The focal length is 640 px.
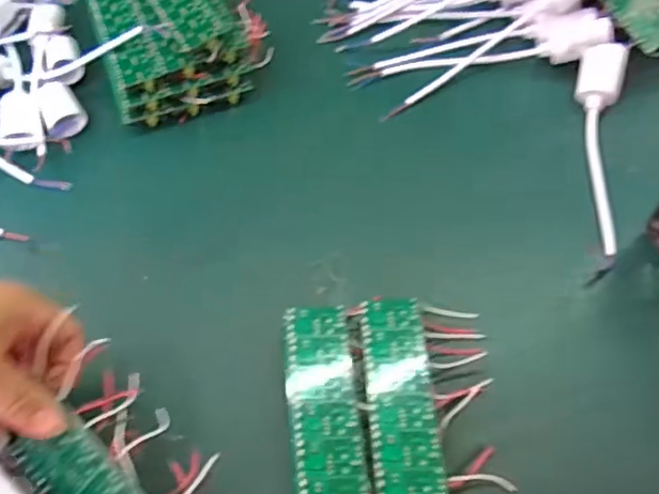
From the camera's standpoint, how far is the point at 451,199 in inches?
19.77

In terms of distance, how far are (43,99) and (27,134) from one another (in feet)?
0.11

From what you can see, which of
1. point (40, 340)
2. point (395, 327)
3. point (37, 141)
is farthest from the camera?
point (37, 141)

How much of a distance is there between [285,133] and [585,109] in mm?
239

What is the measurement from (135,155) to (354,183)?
0.591 feet

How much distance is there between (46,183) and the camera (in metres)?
0.49

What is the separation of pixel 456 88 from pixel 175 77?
234mm

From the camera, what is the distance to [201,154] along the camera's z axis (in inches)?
20.26

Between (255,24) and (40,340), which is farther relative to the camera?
(255,24)

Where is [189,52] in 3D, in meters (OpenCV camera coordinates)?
(-0.113, -0.158, 0.498)

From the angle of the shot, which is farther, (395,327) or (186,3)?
(186,3)

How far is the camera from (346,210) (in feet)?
1.64

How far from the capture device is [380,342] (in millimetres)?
396

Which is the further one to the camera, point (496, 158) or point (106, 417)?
point (496, 158)

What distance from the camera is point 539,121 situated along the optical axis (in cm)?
52.0

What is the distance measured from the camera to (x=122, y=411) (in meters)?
0.33

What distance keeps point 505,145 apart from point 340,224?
0.14 m

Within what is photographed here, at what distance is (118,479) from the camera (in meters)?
0.32

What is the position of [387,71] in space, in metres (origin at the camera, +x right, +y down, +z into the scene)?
(0.050, -0.154, 0.554)

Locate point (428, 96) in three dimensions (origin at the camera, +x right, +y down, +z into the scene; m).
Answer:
(0.082, -0.126, 0.534)

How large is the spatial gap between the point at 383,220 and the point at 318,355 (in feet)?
0.48

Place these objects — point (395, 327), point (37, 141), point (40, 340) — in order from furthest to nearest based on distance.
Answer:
point (37, 141)
point (395, 327)
point (40, 340)

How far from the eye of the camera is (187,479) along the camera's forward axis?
0.33 meters
